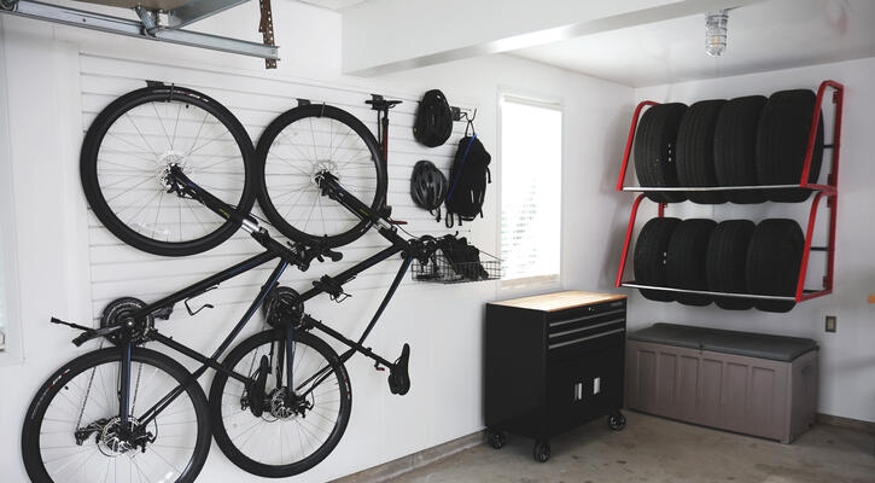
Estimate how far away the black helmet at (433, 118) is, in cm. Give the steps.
Edges: (433, 89), (433, 148)
True size ≈ 33.8 cm
Size in the image = 148 − 89 = 59 px
Focal length ≈ 670 px
Depth = focal length × true size ÷ size in the image = 670 × 33.8 ÷ 59 = 383.8 cm
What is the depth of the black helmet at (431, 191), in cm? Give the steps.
Edges: (419, 160), (439, 221)
True size ≈ 37.0 cm
Size in the image = √((439 − 419)² + (221 − 160)²) = 64 px
Depth = focal length × true size ÷ size in the image = 670 × 37.0 ÷ 64 = 387.3 cm
